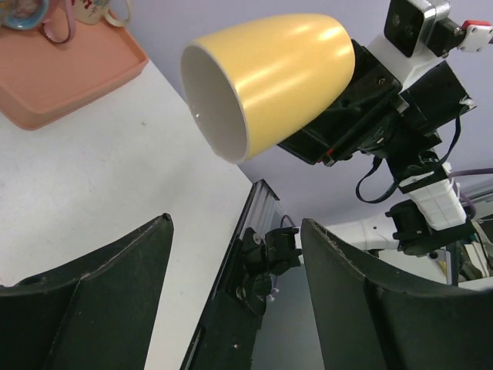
So how far away from us is the yellow mug located at (260, 77) in this picture?
A) 301mm
B) 1033mm
C) 163mm
D) 558mm
C)
Gripper needs to go left or right to reach the yellow mug located at (260, 77)?
A) right
B) left
A)
